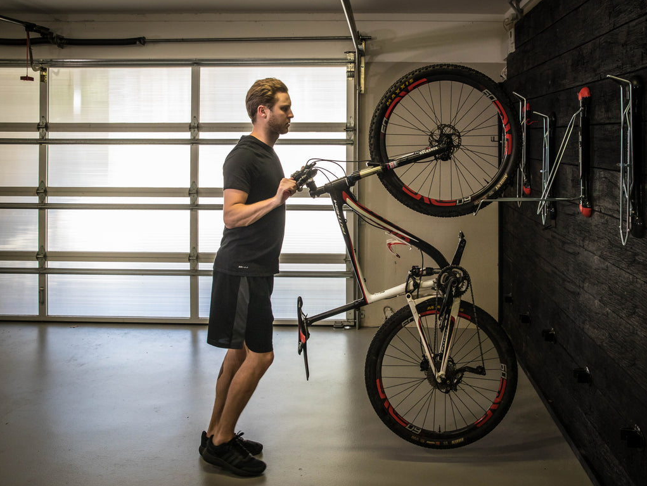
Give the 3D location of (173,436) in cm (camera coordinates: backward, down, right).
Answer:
(-300, 95, -74)

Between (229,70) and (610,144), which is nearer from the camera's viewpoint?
(610,144)

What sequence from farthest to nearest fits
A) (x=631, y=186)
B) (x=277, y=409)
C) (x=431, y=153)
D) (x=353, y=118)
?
(x=353, y=118)
(x=277, y=409)
(x=431, y=153)
(x=631, y=186)

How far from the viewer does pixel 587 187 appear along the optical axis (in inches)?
104

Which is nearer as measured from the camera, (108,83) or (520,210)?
(520,210)

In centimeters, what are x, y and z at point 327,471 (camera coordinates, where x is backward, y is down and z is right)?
(-266, 99, 2)

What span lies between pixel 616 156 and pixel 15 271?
4.85 metres

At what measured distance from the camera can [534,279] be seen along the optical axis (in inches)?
145

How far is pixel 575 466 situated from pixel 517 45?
9.97 feet

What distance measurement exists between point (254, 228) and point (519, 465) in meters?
1.56

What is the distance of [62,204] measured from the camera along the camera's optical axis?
5226 mm

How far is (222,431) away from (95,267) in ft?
10.1

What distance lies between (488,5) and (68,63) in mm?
3446

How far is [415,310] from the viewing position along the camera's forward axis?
2625mm

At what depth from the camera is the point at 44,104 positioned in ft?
17.0

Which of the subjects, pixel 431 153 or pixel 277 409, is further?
pixel 277 409

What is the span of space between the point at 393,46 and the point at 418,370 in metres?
2.67

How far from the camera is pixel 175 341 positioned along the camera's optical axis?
15.4ft

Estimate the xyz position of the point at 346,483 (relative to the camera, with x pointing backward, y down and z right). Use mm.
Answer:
(-2556, 1004, 95)

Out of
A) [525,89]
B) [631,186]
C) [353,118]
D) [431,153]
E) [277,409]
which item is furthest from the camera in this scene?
[353,118]

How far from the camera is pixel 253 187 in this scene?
2580mm

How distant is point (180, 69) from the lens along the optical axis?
5117mm

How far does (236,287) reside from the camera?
8.45 feet
